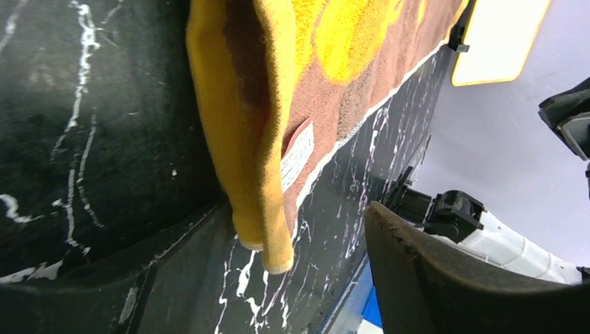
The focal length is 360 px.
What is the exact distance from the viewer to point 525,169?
836mm

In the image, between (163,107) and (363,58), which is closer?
(163,107)

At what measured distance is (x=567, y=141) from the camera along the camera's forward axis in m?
0.39

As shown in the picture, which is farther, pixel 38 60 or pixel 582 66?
pixel 582 66

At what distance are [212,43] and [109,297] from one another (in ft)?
0.23

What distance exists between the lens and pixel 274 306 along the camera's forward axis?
257 millimetres

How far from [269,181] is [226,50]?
44 millimetres

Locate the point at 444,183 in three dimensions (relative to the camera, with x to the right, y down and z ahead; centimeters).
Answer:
(39.9, 4.4, 95.6)

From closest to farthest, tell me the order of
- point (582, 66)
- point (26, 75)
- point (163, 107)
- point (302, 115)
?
point (26, 75) < point (163, 107) < point (302, 115) < point (582, 66)

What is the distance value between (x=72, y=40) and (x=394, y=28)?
0.24 metres

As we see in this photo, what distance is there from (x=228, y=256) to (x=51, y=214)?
3.68 inches

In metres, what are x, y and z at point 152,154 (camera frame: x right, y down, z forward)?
(-0.042, -0.004, 0.107)

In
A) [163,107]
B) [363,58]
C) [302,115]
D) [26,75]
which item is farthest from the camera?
[363,58]

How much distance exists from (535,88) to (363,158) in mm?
638

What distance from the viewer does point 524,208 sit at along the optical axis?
2.868ft

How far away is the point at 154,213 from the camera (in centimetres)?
11.7

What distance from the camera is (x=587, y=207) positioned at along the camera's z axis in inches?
31.57

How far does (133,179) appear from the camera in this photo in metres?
0.10

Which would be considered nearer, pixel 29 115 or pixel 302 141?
pixel 29 115

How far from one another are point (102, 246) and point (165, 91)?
0.157ft

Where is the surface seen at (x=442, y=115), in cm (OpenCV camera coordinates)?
(36.4, -12.8, 88.4)

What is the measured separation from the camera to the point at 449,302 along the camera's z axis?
65 mm

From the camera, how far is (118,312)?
6.6 centimetres
